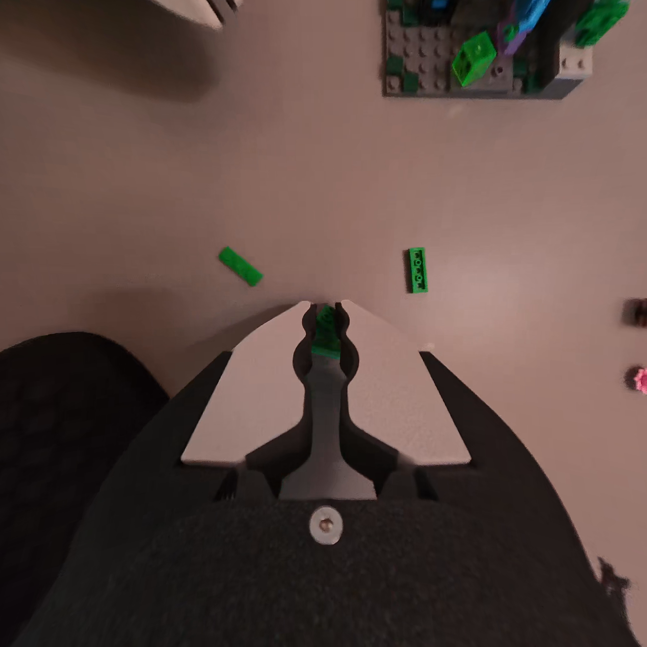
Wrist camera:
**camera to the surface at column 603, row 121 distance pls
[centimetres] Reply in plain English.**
The depth at the surface at column 603, row 121 is 15.6 centimeters.

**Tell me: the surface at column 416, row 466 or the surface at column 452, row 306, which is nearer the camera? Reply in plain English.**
In the comparison between the surface at column 416, row 466 and the surface at column 452, row 306, the closer to the camera is the surface at column 416, row 466.

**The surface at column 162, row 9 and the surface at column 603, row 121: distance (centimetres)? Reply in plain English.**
Taking depth into account, the surface at column 162, row 9 and the surface at column 603, row 121 are 24.1 centimeters apart.

